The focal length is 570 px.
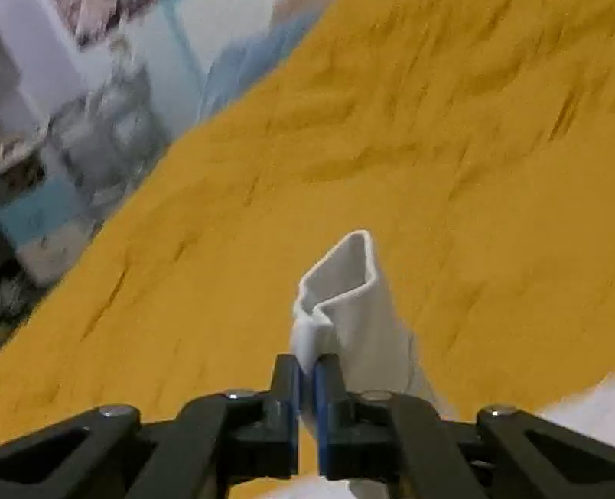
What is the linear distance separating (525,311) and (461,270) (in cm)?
11.2

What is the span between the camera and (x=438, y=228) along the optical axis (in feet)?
2.335

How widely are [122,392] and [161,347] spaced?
8.9 cm

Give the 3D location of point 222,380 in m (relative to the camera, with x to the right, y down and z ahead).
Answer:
(-0.099, 0.153, 0.646)

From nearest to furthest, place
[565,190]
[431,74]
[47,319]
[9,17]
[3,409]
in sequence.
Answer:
[565,190]
[3,409]
[47,319]
[431,74]
[9,17]

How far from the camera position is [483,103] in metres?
0.967

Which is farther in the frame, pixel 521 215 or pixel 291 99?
pixel 291 99

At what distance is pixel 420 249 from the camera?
69.4 cm

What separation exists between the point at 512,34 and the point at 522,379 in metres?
0.859

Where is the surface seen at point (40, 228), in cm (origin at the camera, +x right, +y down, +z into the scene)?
(-101.3, -7.7, 200.3)

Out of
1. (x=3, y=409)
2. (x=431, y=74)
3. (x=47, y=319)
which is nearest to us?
(x=3, y=409)

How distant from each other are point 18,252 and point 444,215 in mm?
1928

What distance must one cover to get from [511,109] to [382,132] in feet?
0.907

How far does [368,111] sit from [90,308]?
687mm

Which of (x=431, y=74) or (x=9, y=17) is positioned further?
(x=9, y=17)

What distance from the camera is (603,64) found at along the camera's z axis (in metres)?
0.855

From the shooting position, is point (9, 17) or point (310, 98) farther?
point (9, 17)

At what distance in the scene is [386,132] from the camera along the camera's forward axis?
106.2 cm

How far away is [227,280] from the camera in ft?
2.804

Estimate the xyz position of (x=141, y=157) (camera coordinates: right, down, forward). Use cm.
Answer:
(-58.6, -32.1, 193.3)

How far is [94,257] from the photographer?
1.074m

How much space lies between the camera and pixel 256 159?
1.181 m

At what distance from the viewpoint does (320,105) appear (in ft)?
4.036
